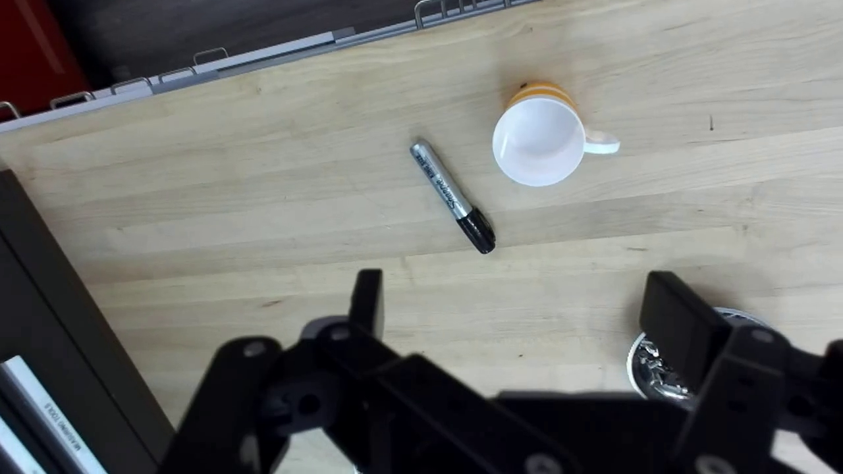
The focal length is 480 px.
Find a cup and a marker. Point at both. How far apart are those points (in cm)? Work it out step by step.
Cup: at (539, 141), depth ≈ 39.3 cm
Marker: at (453, 195), depth ≈ 49.6 cm
Difference across the image ≈ 7.2 cm
Depth difference = 49.6 − 39.3 = 10.3 cm
Straight-line distance = √(difference across the image² + depth difference²) = √(7.2² + 10.3²) = 12.6 cm
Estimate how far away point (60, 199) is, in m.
0.66
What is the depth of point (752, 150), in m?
0.43
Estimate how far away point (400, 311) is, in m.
0.61
